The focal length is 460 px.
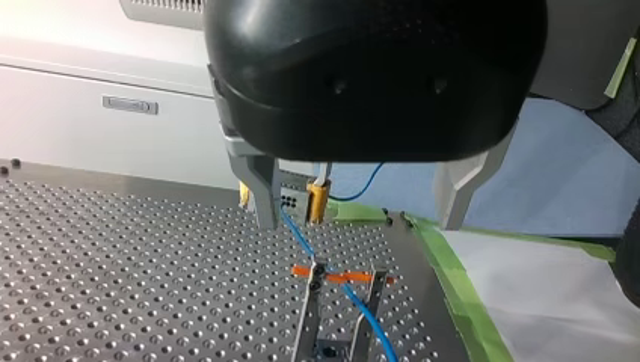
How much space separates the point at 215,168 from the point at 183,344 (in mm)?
758

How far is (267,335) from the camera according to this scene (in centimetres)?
38.1

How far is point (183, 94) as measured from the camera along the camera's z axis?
1016 millimetres

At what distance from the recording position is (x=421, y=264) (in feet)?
1.793

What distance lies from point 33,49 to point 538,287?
1.093m

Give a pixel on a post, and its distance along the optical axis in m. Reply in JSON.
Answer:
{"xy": [310, 319], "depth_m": 0.183}

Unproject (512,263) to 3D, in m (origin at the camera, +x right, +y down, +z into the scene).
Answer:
(0.247, 0.090, 0.608)

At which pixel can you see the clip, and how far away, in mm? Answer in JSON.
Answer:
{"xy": [319, 270], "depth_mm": 177}

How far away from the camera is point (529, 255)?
2.103 ft

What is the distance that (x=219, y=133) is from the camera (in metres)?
1.057

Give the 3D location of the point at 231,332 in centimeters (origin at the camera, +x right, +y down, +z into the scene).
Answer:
(-7.7, 11.3, 37.8)

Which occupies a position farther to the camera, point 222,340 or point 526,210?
point 526,210

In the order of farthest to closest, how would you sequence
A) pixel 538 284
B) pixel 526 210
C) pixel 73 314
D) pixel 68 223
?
1. pixel 526 210
2. pixel 538 284
3. pixel 68 223
4. pixel 73 314

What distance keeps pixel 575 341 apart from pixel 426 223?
25.2 cm

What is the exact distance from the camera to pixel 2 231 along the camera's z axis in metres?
0.452

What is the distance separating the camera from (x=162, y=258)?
0.460 meters

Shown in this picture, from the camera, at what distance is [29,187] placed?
0.547m

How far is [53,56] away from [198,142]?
0.356m

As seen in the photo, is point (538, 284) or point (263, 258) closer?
point (263, 258)
